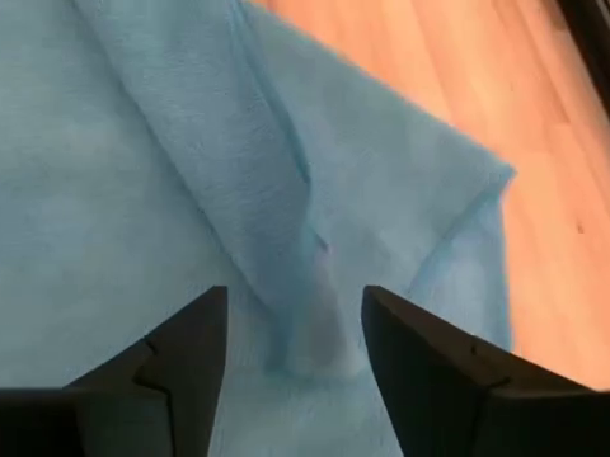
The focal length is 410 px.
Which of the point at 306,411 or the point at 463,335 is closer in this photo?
the point at 463,335

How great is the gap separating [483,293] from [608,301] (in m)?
0.08

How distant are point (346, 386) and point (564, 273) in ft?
0.43

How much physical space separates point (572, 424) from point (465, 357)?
0.02 meters

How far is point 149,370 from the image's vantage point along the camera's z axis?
6.1 cm

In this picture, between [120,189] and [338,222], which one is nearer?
[120,189]

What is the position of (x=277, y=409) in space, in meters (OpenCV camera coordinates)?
(-0.009, 0.059, 0.133)

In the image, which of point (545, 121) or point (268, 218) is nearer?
point (268, 218)

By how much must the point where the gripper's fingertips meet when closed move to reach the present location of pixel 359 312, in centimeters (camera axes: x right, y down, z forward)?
(2.1, 1.3, 4.9)

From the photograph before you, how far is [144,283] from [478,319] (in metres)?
0.14

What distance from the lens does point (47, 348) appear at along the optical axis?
4.40 inches

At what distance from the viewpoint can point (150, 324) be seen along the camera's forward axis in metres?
0.13

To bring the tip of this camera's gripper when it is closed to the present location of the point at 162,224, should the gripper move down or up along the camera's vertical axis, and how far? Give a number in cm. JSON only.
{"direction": "up", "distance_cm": 2.1}

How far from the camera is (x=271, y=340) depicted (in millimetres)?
140

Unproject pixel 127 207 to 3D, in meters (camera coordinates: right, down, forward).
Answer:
(-0.060, -0.007, 0.135)

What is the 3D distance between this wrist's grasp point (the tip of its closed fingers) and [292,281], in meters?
0.04

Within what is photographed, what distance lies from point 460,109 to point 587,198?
0.09 meters

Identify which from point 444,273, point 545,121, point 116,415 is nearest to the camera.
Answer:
point 116,415

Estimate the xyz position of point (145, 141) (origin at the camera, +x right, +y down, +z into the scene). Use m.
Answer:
(-0.058, -0.032, 0.146)

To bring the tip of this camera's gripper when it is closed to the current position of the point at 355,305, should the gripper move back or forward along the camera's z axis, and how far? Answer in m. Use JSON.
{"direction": "forward", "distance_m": 0.049}

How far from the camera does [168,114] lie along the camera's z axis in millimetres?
154

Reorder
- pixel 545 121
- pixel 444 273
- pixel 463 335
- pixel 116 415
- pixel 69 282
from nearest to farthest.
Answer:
pixel 116 415 → pixel 463 335 → pixel 69 282 → pixel 444 273 → pixel 545 121

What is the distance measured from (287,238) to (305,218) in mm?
12

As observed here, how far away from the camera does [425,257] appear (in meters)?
0.18

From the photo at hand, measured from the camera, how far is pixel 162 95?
6.13 inches

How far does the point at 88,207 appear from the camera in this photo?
130 millimetres

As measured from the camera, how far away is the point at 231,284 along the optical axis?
142 millimetres
